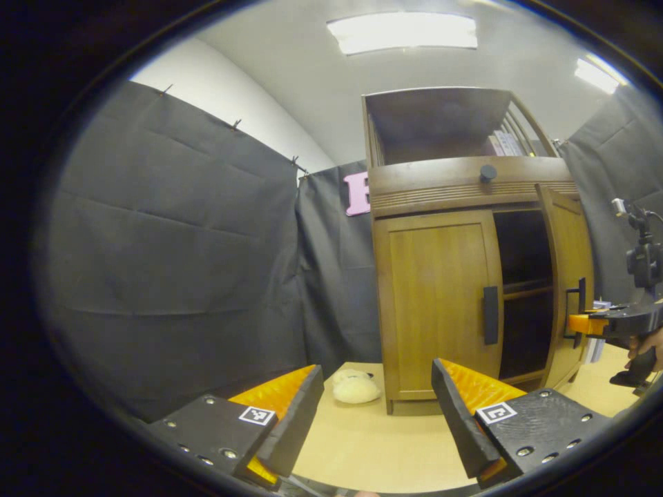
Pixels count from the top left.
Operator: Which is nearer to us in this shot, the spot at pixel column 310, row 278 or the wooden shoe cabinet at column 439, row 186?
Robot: the wooden shoe cabinet at column 439, row 186
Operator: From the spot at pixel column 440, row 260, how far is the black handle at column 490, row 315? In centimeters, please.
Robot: 16.5cm or so.
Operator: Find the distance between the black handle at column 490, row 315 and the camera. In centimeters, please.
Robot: It's about 31.9cm away.
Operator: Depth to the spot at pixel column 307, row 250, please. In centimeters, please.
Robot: Looks like 132.7cm.
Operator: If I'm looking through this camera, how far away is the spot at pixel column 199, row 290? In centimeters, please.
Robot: 77.4cm from the camera.
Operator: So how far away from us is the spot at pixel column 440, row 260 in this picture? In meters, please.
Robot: Approximately 0.397m.
